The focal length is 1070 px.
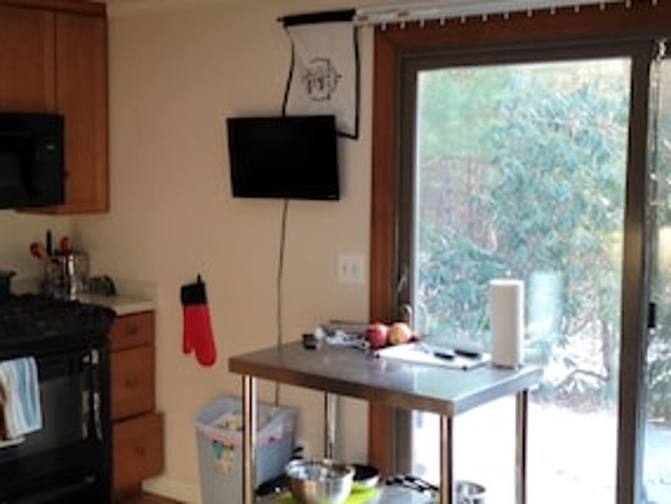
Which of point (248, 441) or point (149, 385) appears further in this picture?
point (149, 385)

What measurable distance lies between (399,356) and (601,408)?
650 millimetres

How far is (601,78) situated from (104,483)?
7.97 ft

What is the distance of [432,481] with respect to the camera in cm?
373

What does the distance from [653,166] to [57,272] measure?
2535mm

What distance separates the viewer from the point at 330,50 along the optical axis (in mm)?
3805

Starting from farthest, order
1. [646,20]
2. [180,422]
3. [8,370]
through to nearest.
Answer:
[180,422] > [8,370] > [646,20]

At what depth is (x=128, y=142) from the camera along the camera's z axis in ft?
14.7

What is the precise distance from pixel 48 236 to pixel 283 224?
128cm

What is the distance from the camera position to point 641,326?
329 centimetres

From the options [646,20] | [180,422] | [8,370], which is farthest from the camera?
[180,422]

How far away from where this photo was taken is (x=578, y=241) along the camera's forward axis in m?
3.43

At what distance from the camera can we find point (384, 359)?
3.39 metres

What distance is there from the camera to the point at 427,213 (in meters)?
3.74

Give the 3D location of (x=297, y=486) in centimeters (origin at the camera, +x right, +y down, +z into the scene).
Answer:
(-12, 75, 343)

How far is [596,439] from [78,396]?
1.93 metres

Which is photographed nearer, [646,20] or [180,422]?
[646,20]

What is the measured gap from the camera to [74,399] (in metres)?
4.07

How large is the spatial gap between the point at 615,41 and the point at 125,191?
85.0 inches

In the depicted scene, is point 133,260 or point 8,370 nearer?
point 8,370

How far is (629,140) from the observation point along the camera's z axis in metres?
3.29

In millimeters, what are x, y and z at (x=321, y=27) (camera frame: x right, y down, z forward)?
(-53, -796, 3818)

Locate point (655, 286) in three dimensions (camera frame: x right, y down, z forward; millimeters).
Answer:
(947, 103, 3288)
